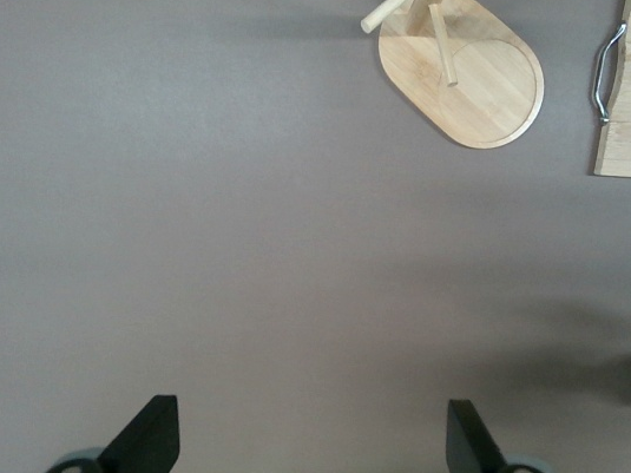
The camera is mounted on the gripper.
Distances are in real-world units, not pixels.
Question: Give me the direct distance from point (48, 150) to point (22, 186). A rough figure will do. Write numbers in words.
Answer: six centimetres

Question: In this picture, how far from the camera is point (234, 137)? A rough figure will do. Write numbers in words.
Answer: fifty-nine centimetres

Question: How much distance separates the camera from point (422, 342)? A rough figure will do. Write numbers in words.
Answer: sixty-three centimetres

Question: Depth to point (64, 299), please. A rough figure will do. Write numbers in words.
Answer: sixty-five centimetres

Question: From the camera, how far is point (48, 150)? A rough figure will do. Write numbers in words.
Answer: sixty-one centimetres

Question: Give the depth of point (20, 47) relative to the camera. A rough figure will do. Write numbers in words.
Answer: fifty-nine centimetres

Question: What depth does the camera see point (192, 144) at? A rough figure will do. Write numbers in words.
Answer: sixty centimetres

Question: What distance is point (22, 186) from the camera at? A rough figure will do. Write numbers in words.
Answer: sixty-two centimetres

